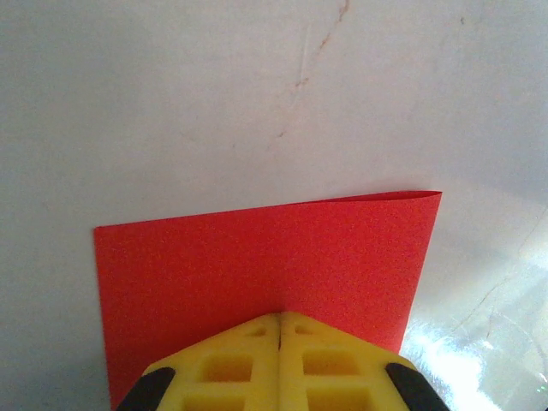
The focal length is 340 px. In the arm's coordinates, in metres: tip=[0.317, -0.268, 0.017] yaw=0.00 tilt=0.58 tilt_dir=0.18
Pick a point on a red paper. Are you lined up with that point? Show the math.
Red paper: at (337, 261)
Spot straight below the gripper: (279, 329)
Gap right in the image ≈ 0.019 m
Gap up in the image ≈ 0.017 m
Image right, in the arm's axes = (cos(yaw), sin(yaw)) = (cos(0.00), sin(0.00)) = (1.000, 0.000)
Image up, in the arm's axes = (-sin(yaw), cos(yaw)) = (0.000, 1.000)
Move = gap right * image right + gap up * image up = 0.019 * (1.000, 0.000) + 0.017 * (0.000, 1.000) = (0.019, 0.017) m
Goal = tip + move = (0.317, -0.268) + (0.019, 0.017) = (0.336, -0.251) m
Length of the move = sqrt(0.019^2 + 0.017^2) = 0.025 m
Lined up (within 0.02 m)? 0.025 >= 0.02, so no
